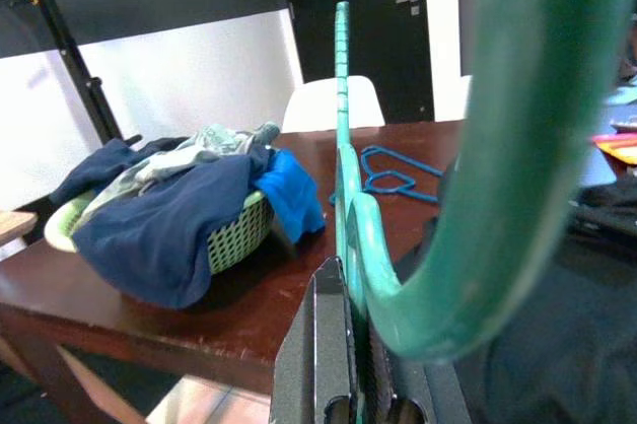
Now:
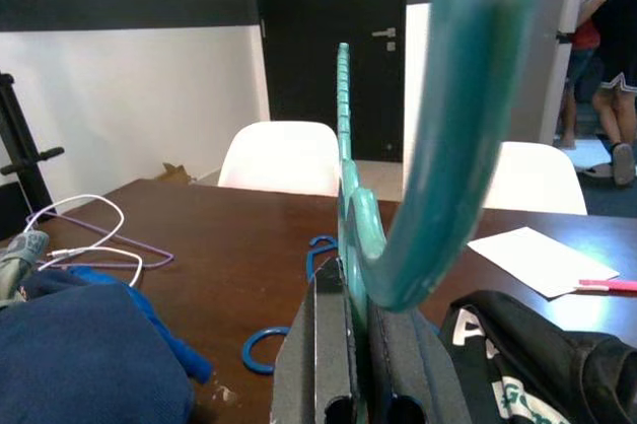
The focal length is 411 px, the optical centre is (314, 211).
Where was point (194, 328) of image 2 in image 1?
hidden
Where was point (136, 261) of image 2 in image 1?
hidden
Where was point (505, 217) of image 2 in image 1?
hidden
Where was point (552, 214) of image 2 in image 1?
hidden
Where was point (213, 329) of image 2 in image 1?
hidden
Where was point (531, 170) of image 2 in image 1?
hidden
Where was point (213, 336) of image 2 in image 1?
hidden
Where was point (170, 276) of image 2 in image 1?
hidden
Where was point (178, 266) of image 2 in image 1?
hidden
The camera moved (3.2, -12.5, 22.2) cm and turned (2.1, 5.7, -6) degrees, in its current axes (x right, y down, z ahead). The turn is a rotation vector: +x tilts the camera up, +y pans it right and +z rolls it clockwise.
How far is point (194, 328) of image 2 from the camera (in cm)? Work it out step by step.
Same point in image 1: hidden, so can't triangulate
Depth by eye: about 41.8 cm
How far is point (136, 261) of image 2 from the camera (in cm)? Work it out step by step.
Same point in image 1: hidden, so can't triangulate
Depth by eye: about 56.7 cm
